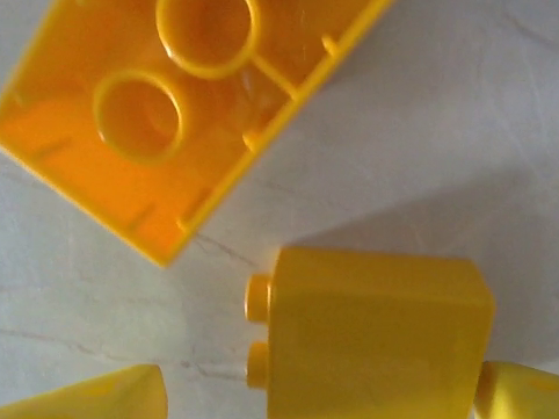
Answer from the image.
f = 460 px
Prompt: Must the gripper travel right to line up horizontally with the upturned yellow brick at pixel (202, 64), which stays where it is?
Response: No

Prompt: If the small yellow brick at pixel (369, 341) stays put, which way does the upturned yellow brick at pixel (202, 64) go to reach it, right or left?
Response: Right

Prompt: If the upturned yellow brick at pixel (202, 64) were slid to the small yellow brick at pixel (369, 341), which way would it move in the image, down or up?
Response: Down

